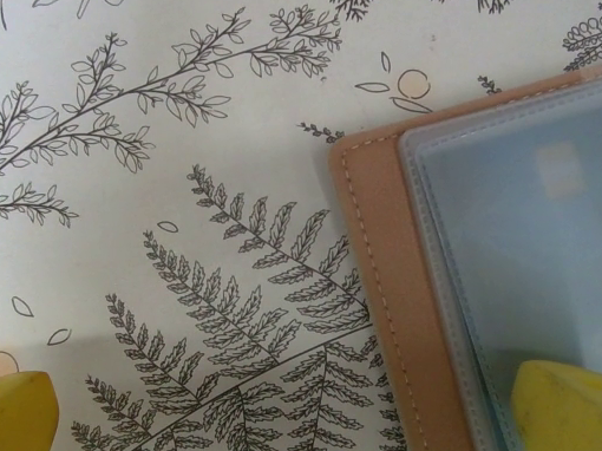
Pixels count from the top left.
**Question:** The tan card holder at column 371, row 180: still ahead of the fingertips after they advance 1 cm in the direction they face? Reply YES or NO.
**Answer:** YES

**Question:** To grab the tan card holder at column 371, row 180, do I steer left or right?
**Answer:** right

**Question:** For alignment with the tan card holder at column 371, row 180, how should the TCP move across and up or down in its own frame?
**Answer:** right 2.0 cm, then up 3.5 cm

